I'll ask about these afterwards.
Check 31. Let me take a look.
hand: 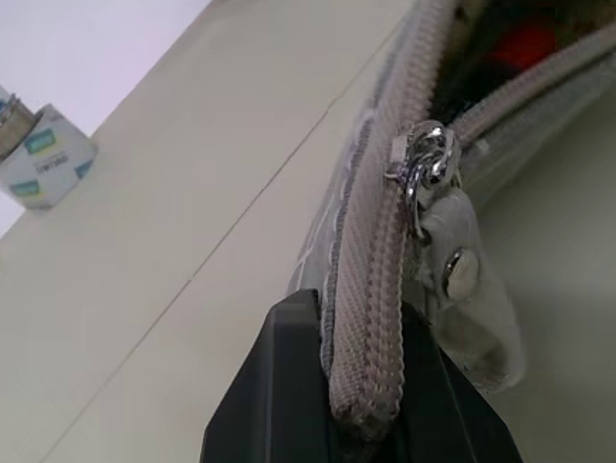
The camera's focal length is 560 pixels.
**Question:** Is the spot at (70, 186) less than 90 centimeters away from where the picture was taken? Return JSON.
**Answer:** {"value": true}

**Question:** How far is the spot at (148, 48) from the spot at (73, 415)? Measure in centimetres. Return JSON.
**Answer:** {"value_cm": 47.6}

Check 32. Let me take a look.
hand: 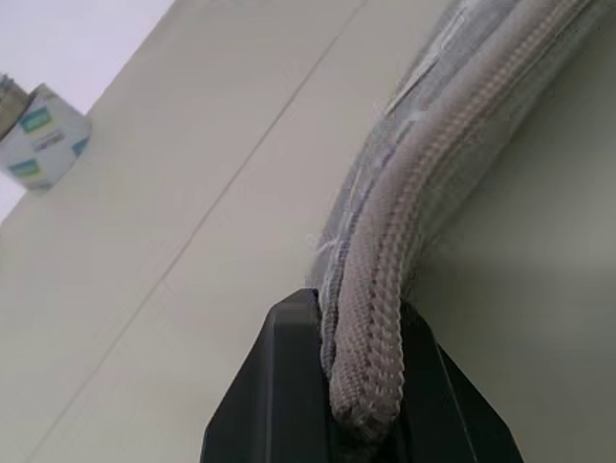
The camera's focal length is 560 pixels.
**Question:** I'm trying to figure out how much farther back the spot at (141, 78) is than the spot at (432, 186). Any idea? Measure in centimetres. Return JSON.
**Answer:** {"value_cm": 47.9}

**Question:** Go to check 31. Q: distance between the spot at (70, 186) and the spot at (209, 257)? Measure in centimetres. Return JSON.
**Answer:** {"value_cm": 28.5}

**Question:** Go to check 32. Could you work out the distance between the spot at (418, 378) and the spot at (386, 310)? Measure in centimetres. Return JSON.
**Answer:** {"value_cm": 0.9}

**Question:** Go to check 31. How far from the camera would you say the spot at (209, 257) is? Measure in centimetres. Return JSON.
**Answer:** {"value_cm": 30.1}

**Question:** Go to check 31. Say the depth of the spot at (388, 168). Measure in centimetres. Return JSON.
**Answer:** {"value_cm": 7.3}

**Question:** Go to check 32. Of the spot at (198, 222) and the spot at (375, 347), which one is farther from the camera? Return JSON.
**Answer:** {"value": "spot at (198, 222)"}

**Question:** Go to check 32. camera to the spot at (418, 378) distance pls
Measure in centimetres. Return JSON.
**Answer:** {"value_cm": 6.6}

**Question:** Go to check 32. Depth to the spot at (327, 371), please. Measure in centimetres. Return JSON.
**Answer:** {"value_cm": 6.6}

